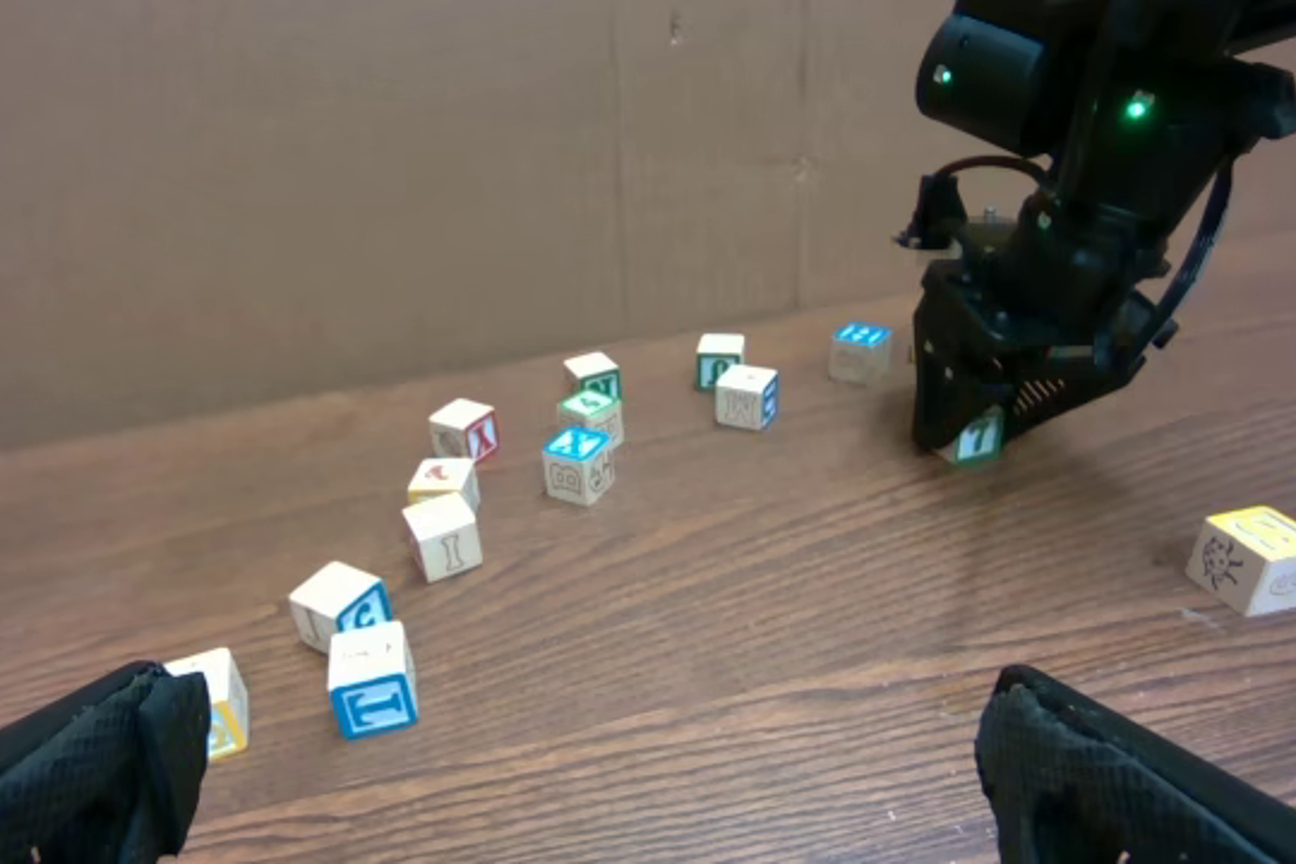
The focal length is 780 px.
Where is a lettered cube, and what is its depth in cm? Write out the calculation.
Position in the image: (1261, 555)
Edge pixels: (1233, 609), (1281, 514)
Apparent size = sqrt((1281 - 1233)^2 + (609 - 514)^2) = 106 px
Actual size: about 4.4 cm
Depth = focal length * actual size / apparent size = 780 * 4.4 / 106 = 32.4 cm
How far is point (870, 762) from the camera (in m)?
0.279
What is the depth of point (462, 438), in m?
0.479
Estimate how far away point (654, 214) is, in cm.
61.1
